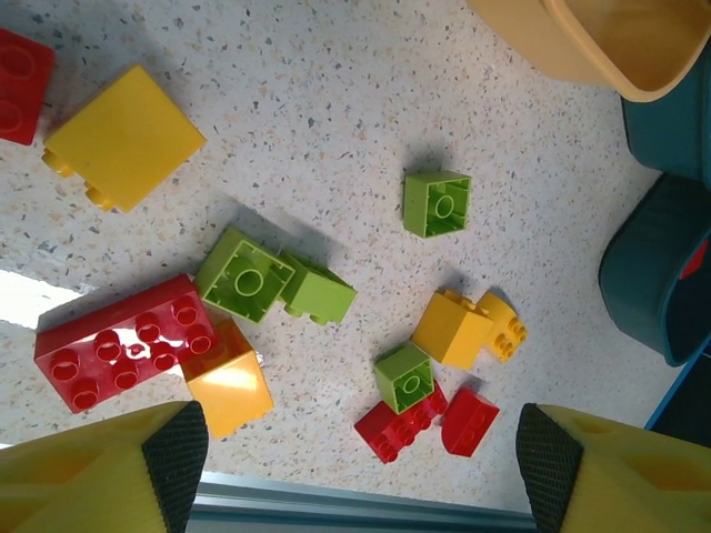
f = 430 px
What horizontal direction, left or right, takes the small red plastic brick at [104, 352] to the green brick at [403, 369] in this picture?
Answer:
Right.
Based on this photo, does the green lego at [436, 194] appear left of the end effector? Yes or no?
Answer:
No.
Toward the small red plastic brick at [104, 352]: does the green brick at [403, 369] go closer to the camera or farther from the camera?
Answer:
Closer.
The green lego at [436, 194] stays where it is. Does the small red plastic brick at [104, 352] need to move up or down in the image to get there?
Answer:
Up.
